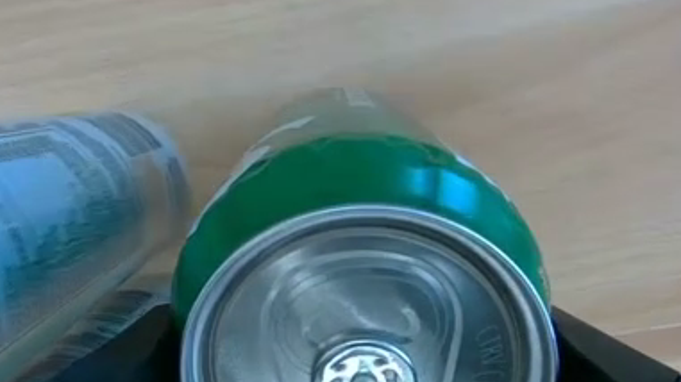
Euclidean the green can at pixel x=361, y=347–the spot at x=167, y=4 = 16.2 cm
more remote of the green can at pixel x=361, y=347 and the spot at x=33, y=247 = the spot at x=33, y=247
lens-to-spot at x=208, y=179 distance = 21.0 cm
